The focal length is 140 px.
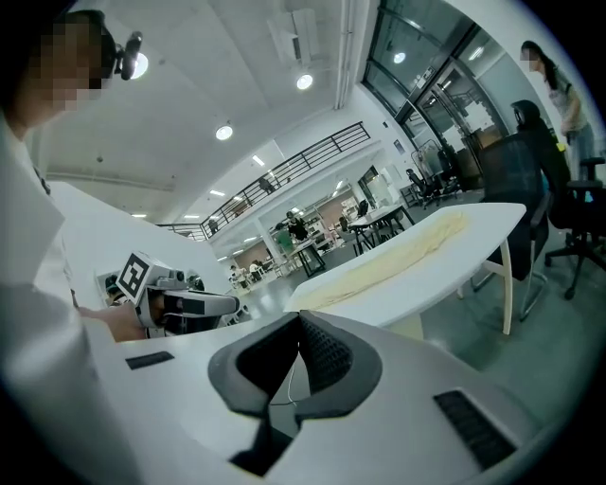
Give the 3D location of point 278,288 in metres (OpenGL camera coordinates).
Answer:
(-0.625, -1.441, -4.047)

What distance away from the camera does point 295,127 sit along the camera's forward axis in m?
4.901

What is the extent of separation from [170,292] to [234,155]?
6.589 meters

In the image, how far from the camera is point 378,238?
184.3 cm

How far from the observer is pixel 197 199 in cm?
633.1

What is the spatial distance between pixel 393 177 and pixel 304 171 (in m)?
3.192

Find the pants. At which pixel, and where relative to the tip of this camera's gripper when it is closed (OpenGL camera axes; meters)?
(398, 255), offset (0.458, -0.021, -0.478)

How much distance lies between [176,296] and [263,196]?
594.2 cm

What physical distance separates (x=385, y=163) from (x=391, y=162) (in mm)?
393

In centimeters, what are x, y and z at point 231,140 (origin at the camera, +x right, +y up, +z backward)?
(-259.7, 373.3, -450.2)

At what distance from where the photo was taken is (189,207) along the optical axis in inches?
261.81

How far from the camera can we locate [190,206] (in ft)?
21.620

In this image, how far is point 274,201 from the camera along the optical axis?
501.4 centimetres

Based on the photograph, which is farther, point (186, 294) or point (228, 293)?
point (228, 293)

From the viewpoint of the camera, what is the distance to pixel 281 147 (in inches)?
204.30

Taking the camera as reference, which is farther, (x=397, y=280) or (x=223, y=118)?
(x=223, y=118)

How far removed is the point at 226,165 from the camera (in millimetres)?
5393

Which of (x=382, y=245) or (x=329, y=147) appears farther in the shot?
(x=329, y=147)
